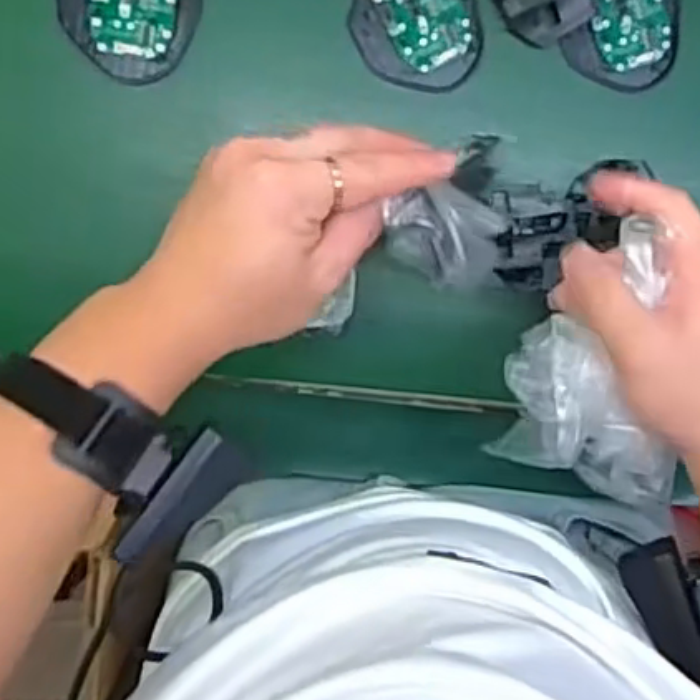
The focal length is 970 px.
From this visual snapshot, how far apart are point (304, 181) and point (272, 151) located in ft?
0.066

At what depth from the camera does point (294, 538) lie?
20.26 inches

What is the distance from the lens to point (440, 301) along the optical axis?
1.920ft

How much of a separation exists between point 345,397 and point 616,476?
19.6 centimetres

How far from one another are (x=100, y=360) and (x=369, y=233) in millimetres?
125

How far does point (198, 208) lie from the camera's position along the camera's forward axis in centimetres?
42.0

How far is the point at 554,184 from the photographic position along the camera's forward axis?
569mm

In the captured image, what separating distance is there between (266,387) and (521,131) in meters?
0.216

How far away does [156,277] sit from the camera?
42.5 cm

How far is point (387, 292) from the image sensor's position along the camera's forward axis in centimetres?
58.5

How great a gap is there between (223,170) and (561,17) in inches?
9.78

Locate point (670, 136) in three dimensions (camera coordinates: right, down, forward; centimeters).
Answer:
(19.7, -13.1, 57.2)

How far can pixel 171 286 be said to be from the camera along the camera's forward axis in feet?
1.378

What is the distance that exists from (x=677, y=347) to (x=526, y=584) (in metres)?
0.124

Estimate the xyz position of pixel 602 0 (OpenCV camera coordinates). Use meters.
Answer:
(0.148, -0.204, 0.552)

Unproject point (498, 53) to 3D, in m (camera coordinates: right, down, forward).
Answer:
(0.089, -0.174, 0.566)

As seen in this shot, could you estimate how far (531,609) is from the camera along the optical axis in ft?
1.275

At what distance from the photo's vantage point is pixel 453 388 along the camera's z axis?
601 mm
